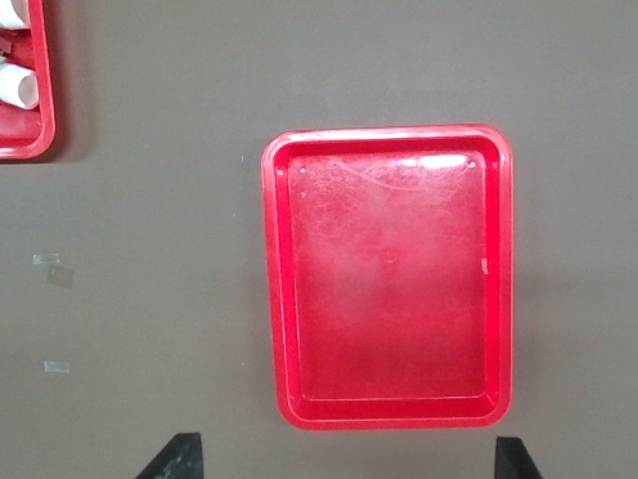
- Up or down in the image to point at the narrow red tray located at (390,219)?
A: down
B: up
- B
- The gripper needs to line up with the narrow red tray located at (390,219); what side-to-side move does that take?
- Right 1.9 centimetres.
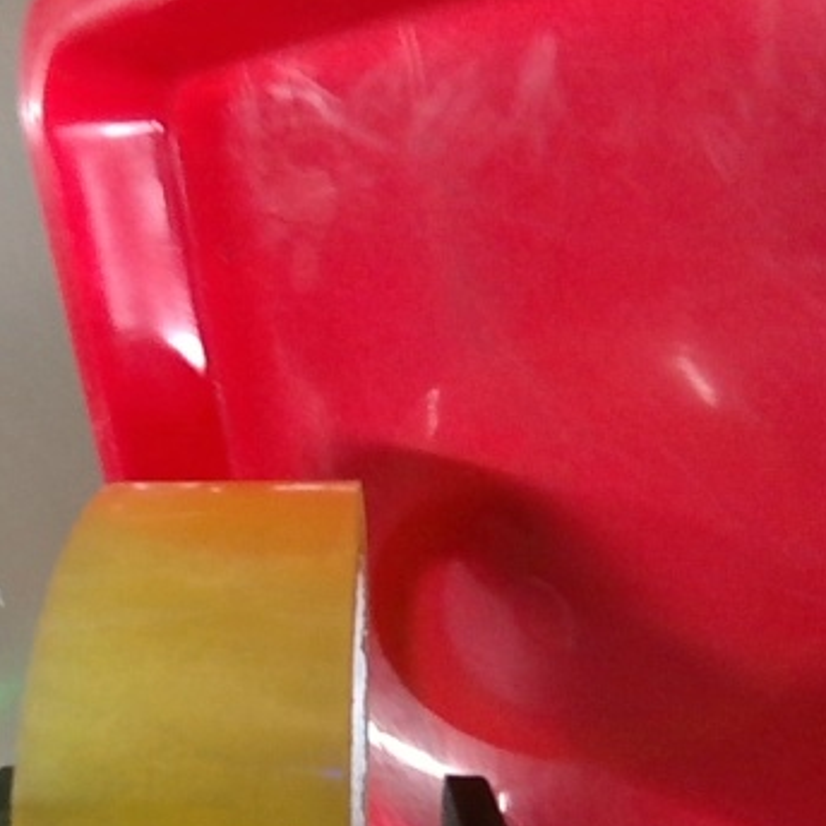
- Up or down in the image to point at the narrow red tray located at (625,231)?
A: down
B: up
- B
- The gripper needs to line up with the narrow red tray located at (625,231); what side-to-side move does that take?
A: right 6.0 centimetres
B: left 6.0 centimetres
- A
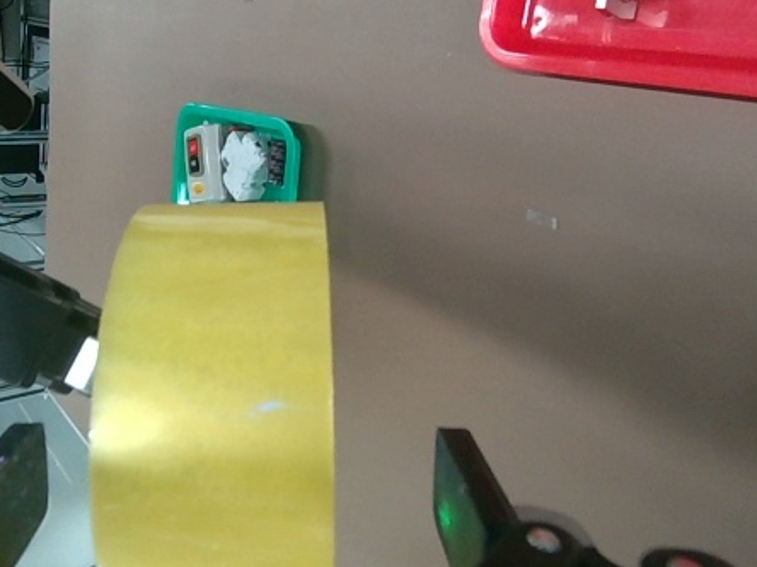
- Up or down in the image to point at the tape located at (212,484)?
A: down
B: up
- A
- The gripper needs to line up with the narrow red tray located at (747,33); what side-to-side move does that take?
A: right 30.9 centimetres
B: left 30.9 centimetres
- A
